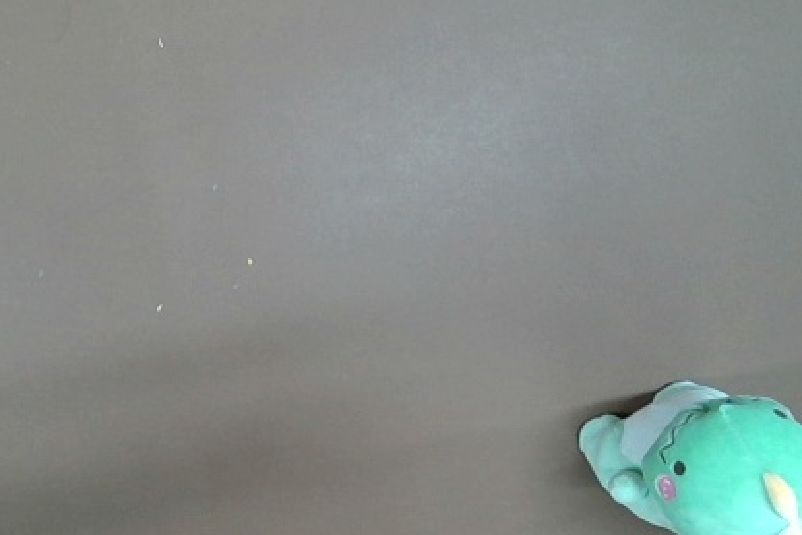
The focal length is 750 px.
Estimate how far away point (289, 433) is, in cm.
60.6
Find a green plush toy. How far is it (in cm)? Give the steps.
Position in the image: (721, 470)
Edges: (679, 534), (768, 400)
Size in pixels = √((768 - 679)² + (534 - 400)²) = 161 px
Actual size ≈ 9.6 cm
Distance from the camera = focal length × actual size / size in pixels = 750 × 9.6 / 161 = 44.7 cm
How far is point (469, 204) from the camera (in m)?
0.579
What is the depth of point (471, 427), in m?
0.601
